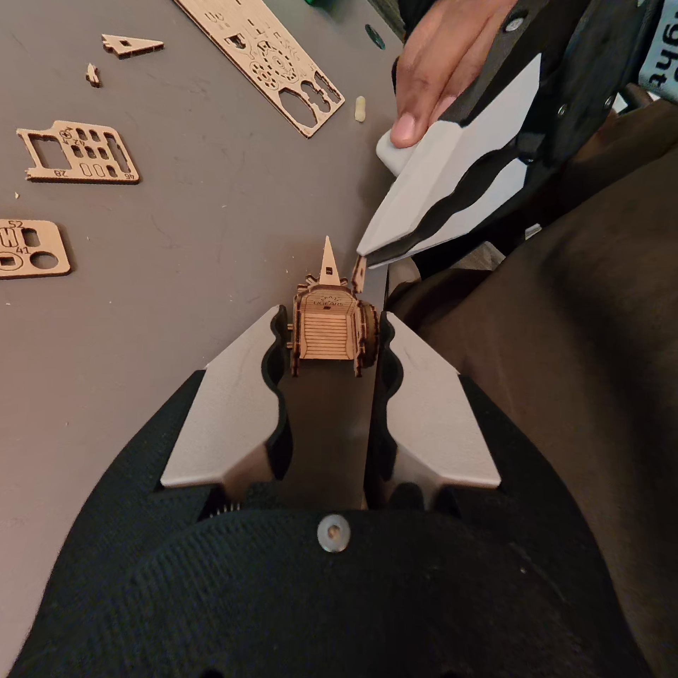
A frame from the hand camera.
### What's nearer the camera in this picture, the pointed fin located at (328, 262) or the punched sheet located at (264, 55)?
The nearer one is the pointed fin.

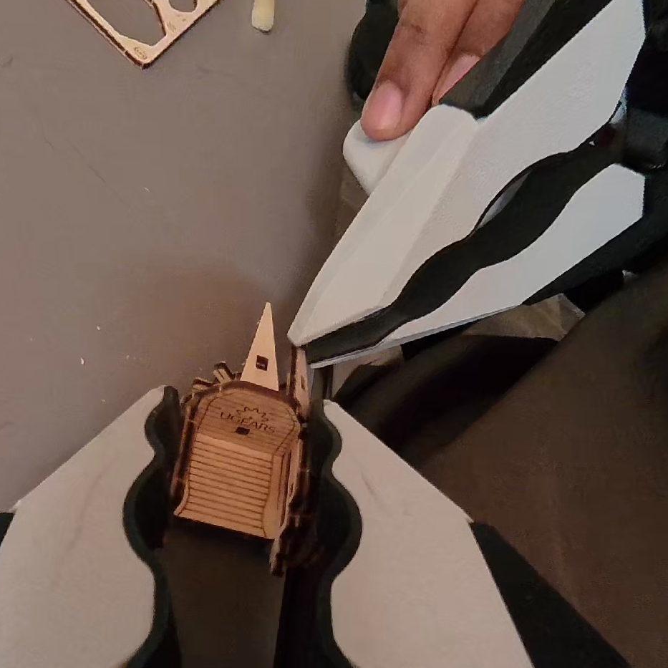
### What's nearer the camera in this picture, the small wooden sub-assembly located at (237, 457) or the small pale pellet located at (263, 3)?
The nearer one is the small wooden sub-assembly.

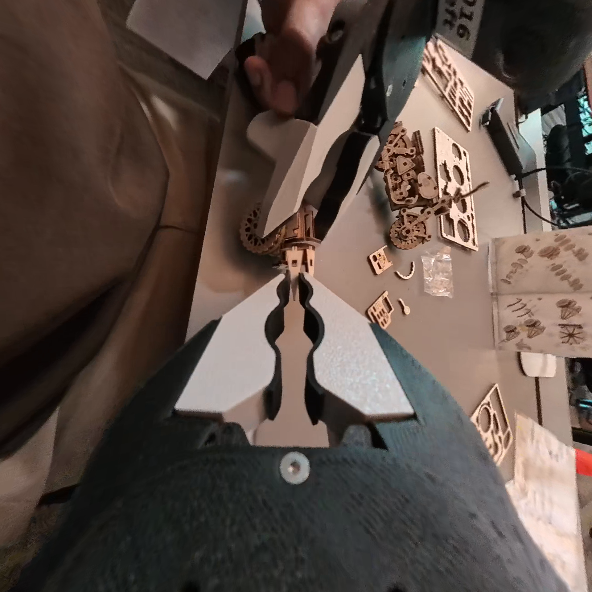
### What's nearer the camera in this picture, the spot at (519, 163) or the paper instruction sheet located at (541, 288)?
The nearer one is the paper instruction sheet located at (541, 288).

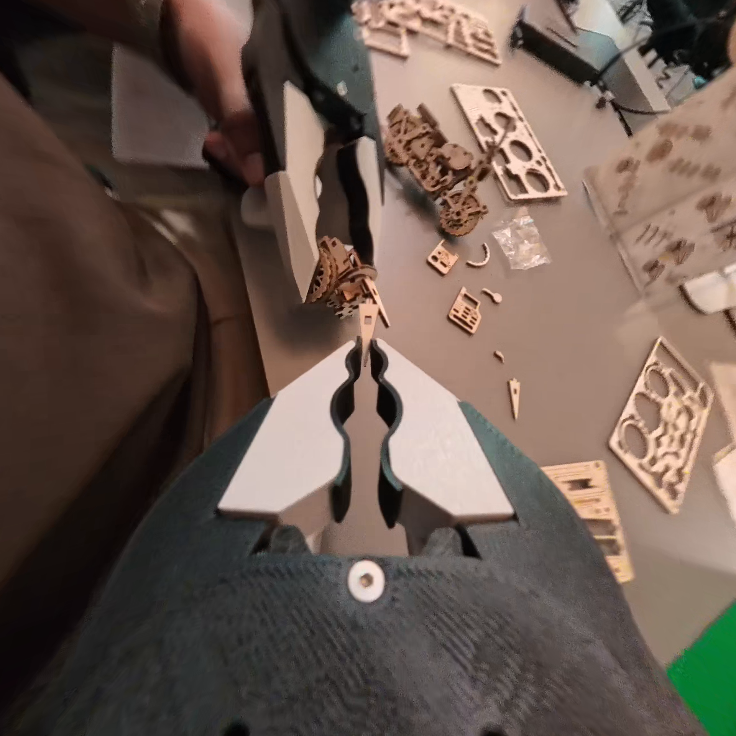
### What's nearer the camera in this picture, the thin pointed wooden wedge located at (367, 326) or the spot at (487, 364)?
The nearer one is the thin pointed wooden wedge located at (367, 326).

